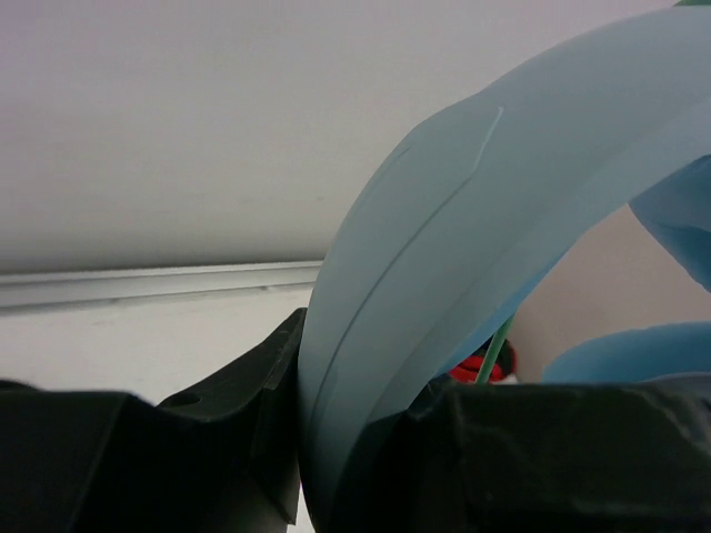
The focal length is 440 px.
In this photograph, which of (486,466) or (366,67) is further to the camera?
(366,67)

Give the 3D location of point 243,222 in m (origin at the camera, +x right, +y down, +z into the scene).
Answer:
(-0.159, -0.069, 0.599)

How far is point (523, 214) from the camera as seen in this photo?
0.061m

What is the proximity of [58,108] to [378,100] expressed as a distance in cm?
30.1

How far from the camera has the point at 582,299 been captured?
2.749ft

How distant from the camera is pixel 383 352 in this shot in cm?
7.1

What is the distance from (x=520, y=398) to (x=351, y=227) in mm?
59

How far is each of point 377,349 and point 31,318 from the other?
1.840 ft

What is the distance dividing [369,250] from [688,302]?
821mm

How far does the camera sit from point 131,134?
15.94 inches

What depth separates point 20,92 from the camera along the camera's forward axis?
335 mm

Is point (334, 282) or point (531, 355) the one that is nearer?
point (334, 282)

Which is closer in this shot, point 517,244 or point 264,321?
point 517,244

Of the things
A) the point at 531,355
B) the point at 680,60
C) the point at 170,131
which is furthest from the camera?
the point at 531,355

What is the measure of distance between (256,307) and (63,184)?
0.965 feet

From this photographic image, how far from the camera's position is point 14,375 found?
45.4 centimetres

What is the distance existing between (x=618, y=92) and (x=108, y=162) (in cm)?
46.9

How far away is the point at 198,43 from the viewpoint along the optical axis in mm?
348

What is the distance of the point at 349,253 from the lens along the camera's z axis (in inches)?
3.36

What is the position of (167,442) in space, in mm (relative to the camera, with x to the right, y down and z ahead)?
(-18, 16, 40)

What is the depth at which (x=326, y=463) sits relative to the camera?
0.266ft

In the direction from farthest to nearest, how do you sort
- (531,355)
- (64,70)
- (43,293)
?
(531,355)
(43,293)
(64,70)

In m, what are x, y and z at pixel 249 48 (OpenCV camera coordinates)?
(-0.093, -0.191, 0.368)
